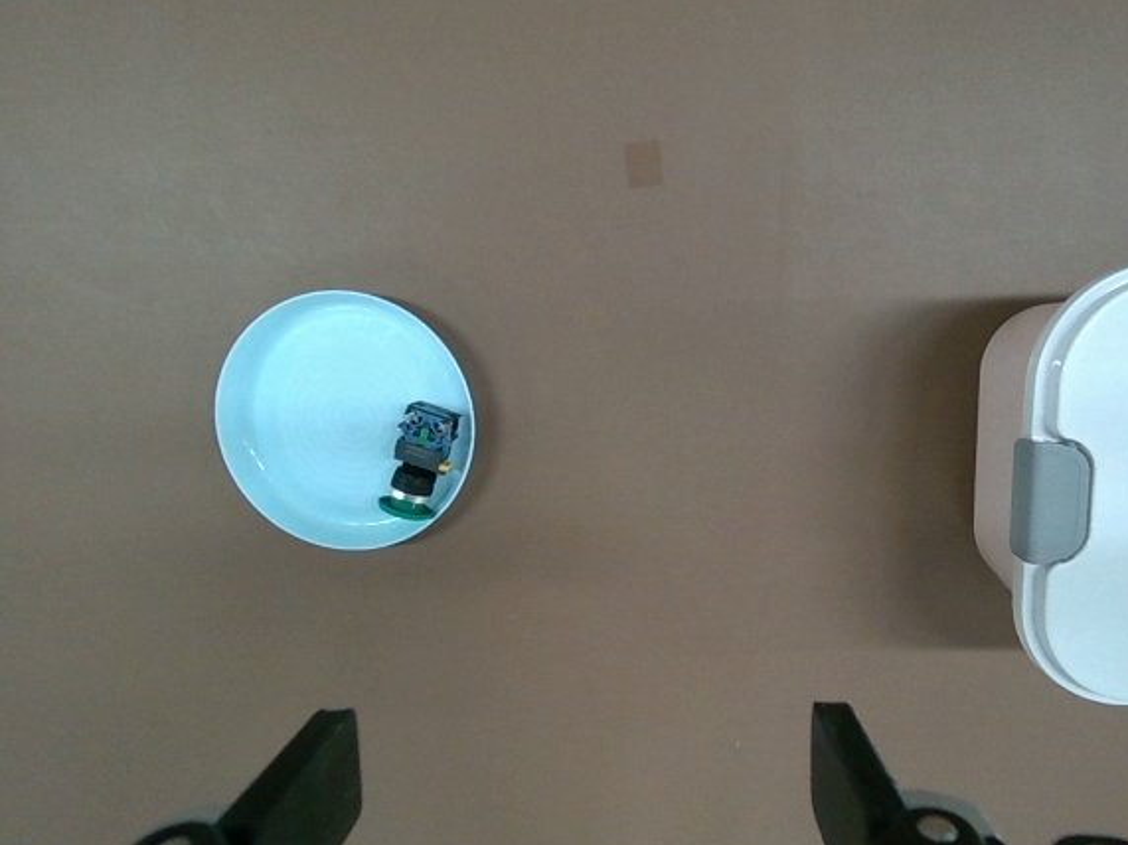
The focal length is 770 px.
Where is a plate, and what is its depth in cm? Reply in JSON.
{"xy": [309, 393], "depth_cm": 54.9}
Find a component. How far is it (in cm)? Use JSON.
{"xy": [421, 460], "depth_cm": 52.6}
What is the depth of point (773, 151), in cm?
51.1
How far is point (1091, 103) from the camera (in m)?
0.499
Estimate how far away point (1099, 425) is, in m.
0.384
